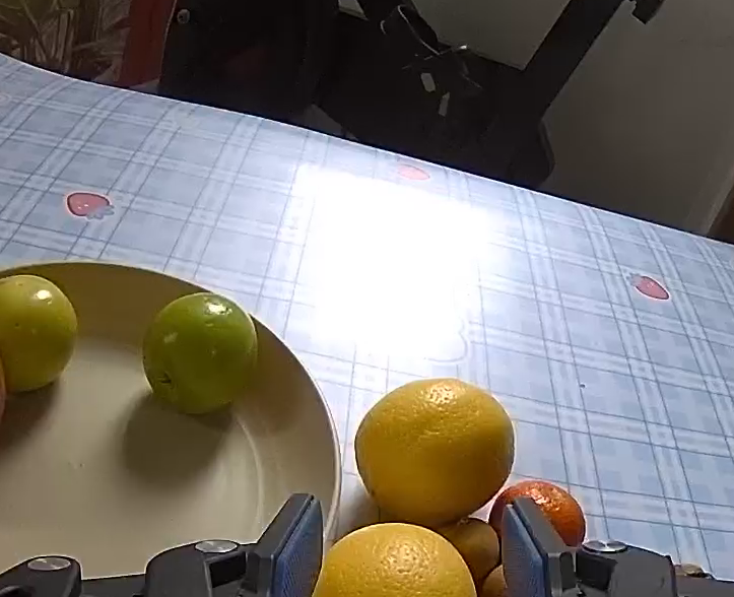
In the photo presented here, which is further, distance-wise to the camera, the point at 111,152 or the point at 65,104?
the point at 65,104

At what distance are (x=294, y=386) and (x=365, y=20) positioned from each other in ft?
3.19

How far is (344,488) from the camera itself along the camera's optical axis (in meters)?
0.29

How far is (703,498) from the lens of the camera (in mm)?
332

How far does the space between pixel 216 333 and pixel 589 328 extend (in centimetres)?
22.8

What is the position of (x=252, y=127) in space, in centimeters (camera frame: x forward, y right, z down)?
(52.1, -8.1, -12.1)

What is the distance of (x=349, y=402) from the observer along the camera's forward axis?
33.1 cm

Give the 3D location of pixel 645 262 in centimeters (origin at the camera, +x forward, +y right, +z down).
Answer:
(49.8, 19.1, -2.6)

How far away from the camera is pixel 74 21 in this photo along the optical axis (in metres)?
0.95

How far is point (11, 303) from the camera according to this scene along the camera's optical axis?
0.880ft

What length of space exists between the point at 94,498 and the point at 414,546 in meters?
0.12

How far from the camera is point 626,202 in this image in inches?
53.12

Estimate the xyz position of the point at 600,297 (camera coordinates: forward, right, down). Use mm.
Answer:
(446, 142, -1)

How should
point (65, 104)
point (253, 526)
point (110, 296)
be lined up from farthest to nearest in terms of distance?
1. point (65, 104)
2. point (110, 296)
3. point (253, 526)

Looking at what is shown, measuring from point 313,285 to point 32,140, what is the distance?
0.695 feet

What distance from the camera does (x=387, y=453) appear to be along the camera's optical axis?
0.863ft

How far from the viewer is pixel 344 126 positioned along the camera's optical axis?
1.26 metres

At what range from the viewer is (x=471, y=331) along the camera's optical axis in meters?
0.39

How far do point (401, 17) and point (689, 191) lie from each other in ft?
2.26

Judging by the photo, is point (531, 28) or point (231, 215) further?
point (531, 28)

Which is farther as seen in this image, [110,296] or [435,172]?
[435,172]

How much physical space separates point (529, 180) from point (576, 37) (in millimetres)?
247

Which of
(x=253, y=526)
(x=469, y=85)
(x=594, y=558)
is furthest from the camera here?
(x=469, y=85)
